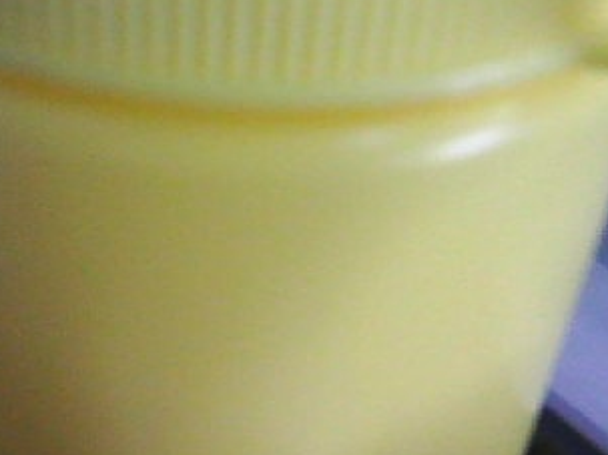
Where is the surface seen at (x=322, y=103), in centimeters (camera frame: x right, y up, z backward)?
(0.1, 0.7, -5.7)

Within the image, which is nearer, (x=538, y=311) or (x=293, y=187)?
(x=293, y=187)

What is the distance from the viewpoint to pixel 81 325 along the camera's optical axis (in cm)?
6.4

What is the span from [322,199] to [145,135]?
1.1 cm

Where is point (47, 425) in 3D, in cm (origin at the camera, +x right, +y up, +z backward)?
(-1.8, -1.4, -7.0)

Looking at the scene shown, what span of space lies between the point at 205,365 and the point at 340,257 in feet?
0.038

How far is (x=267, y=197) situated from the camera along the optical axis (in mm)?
58

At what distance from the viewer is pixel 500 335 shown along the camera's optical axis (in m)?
0.075

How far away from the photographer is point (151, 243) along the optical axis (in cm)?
6.0

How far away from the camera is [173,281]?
0.061 metres

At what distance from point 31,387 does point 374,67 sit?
0.109ft

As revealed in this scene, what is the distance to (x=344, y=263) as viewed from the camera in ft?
0.204

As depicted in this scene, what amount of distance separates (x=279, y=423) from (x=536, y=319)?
0.075ft

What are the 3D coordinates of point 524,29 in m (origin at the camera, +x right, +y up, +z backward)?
(0.013, 0.012, -0.061)

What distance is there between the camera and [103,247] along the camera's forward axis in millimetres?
60

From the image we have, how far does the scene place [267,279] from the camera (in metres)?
0.062

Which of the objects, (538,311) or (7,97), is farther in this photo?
(538,311)

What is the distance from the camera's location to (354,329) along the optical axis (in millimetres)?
66

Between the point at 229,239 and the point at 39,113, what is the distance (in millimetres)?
14

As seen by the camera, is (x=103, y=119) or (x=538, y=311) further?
(x=538, y=311)
